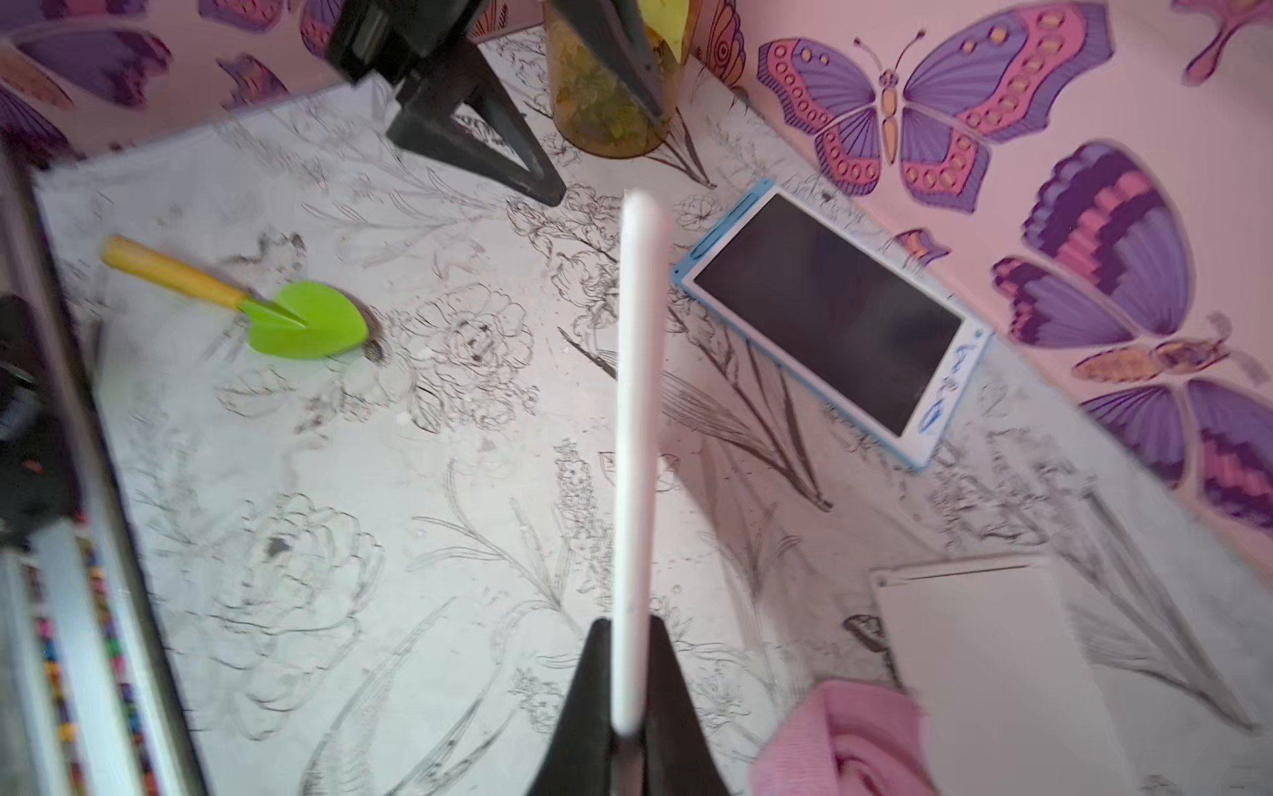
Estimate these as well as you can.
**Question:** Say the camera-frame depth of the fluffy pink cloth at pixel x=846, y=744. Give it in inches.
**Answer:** Around 11.3 inches.

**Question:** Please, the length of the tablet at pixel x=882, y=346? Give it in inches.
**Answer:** Around 11.1 inches.

